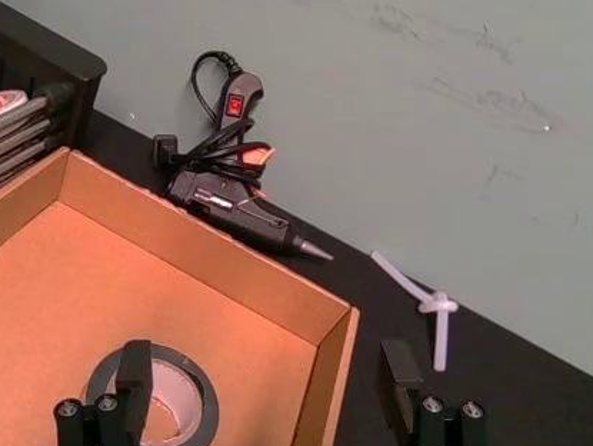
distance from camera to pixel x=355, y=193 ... 43 centimetres.
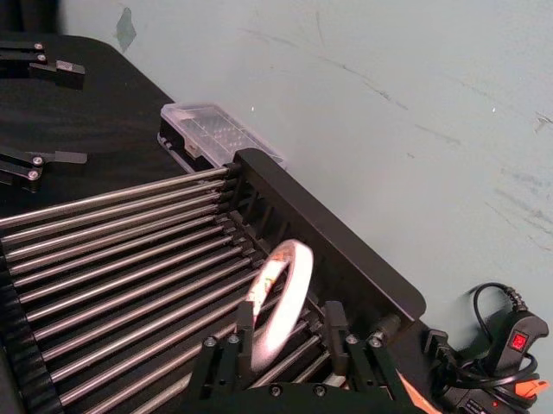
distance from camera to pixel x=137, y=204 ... 28 centimetres.
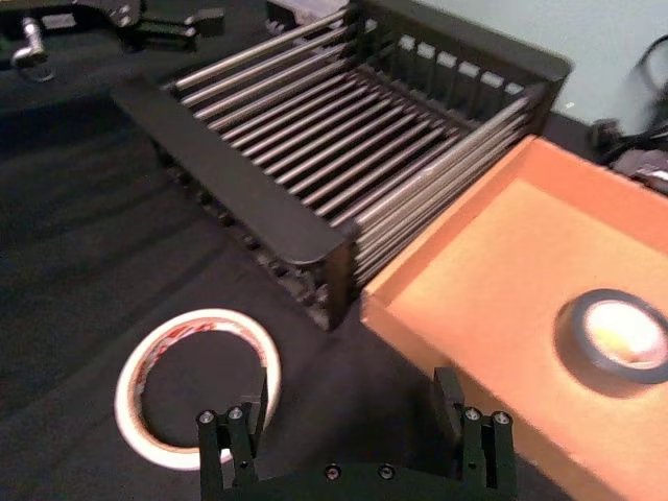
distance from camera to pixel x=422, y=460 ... 22 centimetres.
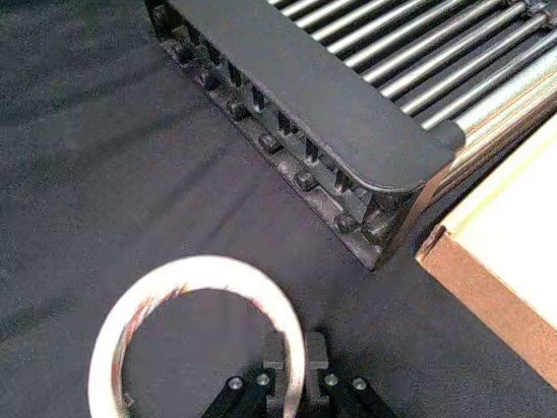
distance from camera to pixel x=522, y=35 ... 26 centimetres.
